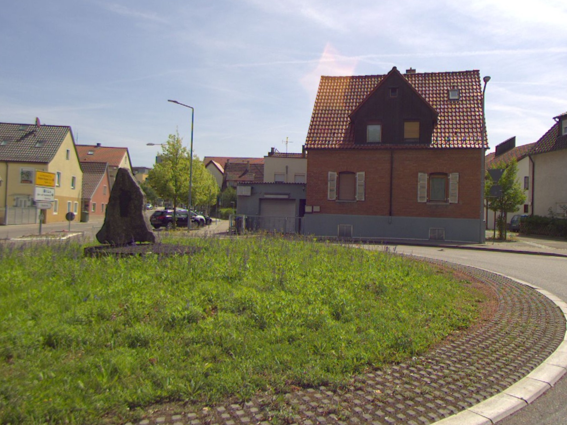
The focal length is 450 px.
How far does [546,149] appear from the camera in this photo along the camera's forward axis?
33.5 metres

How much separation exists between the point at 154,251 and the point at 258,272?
2259 mm

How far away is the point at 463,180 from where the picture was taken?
23.1 meters

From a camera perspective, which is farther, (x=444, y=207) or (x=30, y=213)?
(x=30, y=213)

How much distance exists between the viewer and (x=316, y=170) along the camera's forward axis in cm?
2520

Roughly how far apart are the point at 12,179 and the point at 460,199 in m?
38.0

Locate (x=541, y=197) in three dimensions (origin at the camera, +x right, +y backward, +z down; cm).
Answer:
(1962, -3407, -112)

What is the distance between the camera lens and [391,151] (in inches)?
949

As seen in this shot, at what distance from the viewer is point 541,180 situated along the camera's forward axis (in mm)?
33967

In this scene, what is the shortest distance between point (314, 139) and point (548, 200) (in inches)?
781

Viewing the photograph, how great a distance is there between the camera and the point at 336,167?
24.9 metres

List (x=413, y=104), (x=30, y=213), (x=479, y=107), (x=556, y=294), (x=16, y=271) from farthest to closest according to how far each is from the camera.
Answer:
(x=30, y=213) > (x=413, y=104) > (x=479, y=107) > (x=556, y=294) > (x=16, y=271)

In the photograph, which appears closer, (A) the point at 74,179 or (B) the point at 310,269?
(B) the point at 310,269

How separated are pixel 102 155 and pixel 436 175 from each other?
55422 millimetres

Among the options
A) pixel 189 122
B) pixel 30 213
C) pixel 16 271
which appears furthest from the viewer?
pixel 30 213

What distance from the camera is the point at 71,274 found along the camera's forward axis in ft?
21.1

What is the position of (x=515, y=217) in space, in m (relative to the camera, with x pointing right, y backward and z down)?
(17.78, -34.29, 0.35)

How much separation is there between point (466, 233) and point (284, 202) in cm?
1086

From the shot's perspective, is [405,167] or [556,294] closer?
[556,294]

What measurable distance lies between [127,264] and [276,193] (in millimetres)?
21143

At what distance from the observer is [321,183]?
990 inches

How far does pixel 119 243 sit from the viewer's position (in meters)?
8.78

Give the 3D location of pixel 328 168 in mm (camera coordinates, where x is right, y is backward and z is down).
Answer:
(2470, -24939, -2322)
